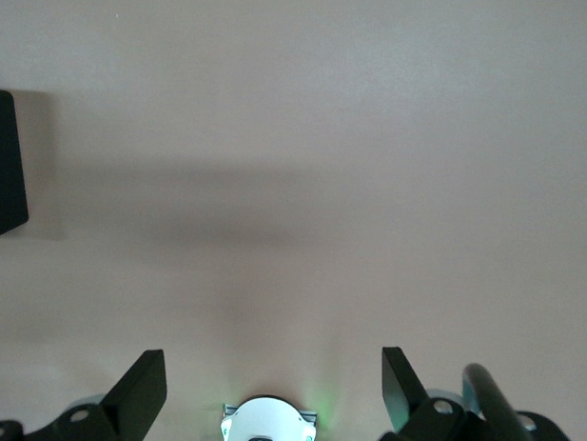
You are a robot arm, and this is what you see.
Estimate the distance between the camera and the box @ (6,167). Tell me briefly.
The box @ (6,167) sits about 58.5 cm away.

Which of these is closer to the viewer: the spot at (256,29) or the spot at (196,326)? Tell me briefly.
The spot at (256,29).

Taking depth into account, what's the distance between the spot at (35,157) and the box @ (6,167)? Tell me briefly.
That's roughly 4.7 cm.

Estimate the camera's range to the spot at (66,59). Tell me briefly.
Maybe 57.1 cm.

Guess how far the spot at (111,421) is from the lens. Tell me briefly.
Approximately 11.2 cm.

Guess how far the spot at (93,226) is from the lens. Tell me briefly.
The depth is 64.9 cm.

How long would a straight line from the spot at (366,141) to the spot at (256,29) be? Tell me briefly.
It's about 23.2 cm.

